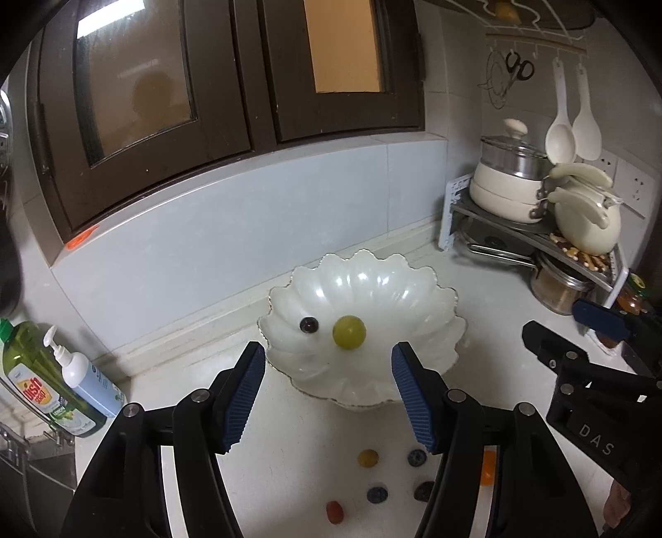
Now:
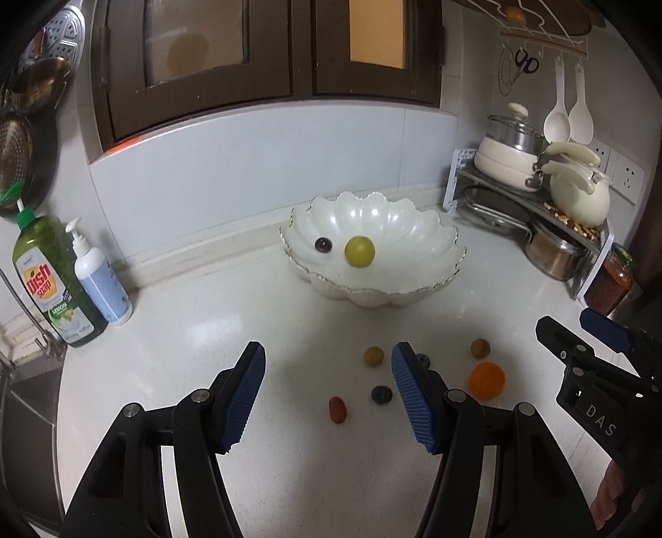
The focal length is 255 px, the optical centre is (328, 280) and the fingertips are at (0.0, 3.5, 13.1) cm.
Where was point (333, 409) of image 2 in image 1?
[330, 514]
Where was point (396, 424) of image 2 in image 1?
[394, 518]
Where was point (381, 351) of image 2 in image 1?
[376, 453]
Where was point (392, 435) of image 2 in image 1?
[390, 528]
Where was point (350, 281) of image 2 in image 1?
[340, 370]
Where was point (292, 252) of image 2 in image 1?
[273, 350]
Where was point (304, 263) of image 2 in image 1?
[288, 357]
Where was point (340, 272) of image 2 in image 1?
[329, 359]
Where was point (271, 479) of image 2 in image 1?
out of view
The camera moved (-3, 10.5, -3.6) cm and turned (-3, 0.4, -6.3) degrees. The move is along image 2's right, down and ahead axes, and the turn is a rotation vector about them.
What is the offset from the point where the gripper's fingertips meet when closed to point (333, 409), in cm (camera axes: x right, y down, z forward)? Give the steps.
Match in image 1: (330, 514)
Lens distortion: too large to triangulate
Estimated depth ≈ 23.3 cm
Right of the camera ≈ 0.5 cm
Down from the camera ≈ 12.9 cm
From the fingertips = (right, down, depth) − fingertips = (0.5, 12.9, 23.3) − (0.0, 3.5, 13.1) = (0.5, 9.4, 10.2) cm
Would closing now pinch that exact spot? no
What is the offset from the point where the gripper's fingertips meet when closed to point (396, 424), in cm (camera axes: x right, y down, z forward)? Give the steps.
Match in image 1: (394, 518)
Lens distortion: too large to triangulate
Estimated depth ≈ 22.7 cm
Right of the camera ≈ 7.0 cm
Down from the camera ≈ 14.8 cm
From the fingertips = (right, down, depth) − fingertips = (7.0, 14.8, 22.7) − (0.0, 3.5, 13.1) = (7.0, 11.3, 9.6) cm
Would closing now pinch that exact spot? no
